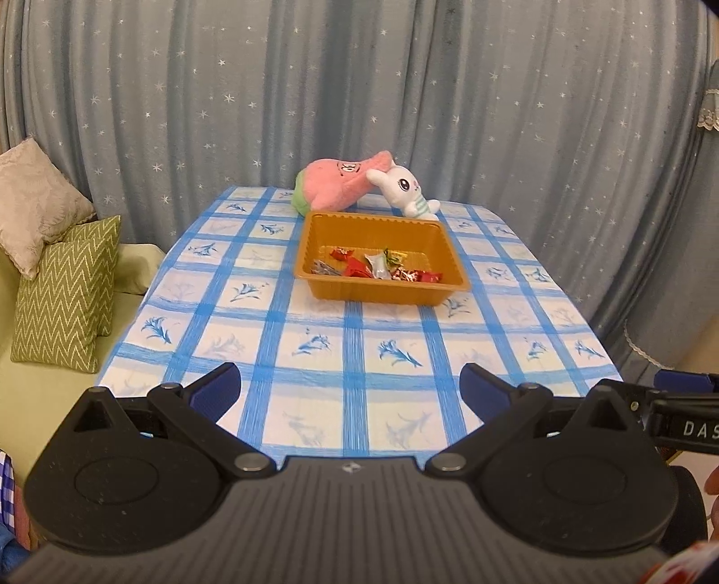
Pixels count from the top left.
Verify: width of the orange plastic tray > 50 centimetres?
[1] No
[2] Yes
[1]
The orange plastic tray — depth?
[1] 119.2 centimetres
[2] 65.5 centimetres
[2]
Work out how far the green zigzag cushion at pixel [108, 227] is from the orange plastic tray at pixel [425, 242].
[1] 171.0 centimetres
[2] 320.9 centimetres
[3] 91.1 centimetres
[3]
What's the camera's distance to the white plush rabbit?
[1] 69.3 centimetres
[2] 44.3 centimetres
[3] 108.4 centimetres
[1]
